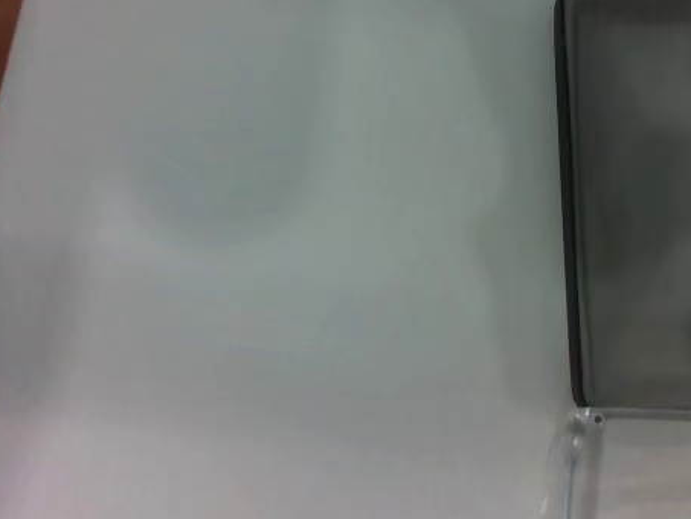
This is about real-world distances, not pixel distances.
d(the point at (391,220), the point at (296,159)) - 44 mm
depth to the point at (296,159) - 362 mm
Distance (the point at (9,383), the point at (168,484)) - 68 mm
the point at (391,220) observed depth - 358 mm
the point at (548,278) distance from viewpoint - 353 mm
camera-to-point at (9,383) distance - 349 mm
